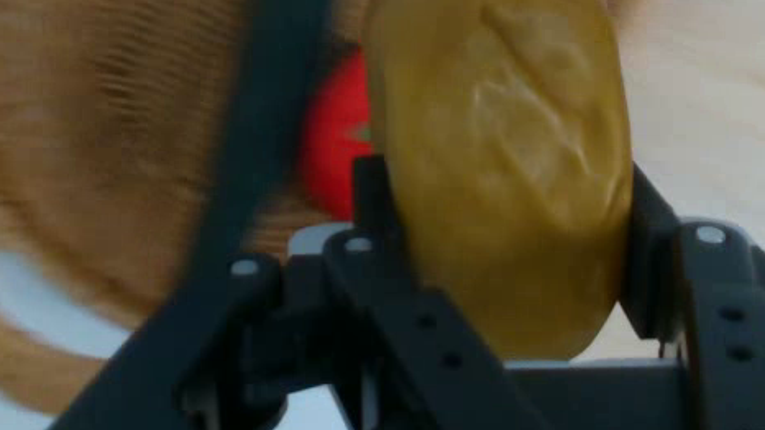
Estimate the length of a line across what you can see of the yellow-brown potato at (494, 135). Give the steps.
Physical size ≈ 4.1 cm
Edges: (383, 153), (628, 115)
Size in the image = √((628 - 383)² + (153 - 115)²) = 248 px
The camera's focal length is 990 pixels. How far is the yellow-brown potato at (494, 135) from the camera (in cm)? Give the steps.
Depth = focal length × physical size / size in the image = 990 × 4.1 / 248 = 16.4 cm
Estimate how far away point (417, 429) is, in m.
0.10
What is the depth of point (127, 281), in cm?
42.8
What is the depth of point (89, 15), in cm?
44.5
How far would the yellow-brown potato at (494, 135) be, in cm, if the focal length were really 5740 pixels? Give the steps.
Depth = focal length × physical size / size in the image = 5740 × 4.1 / 248 = 94.9 cm
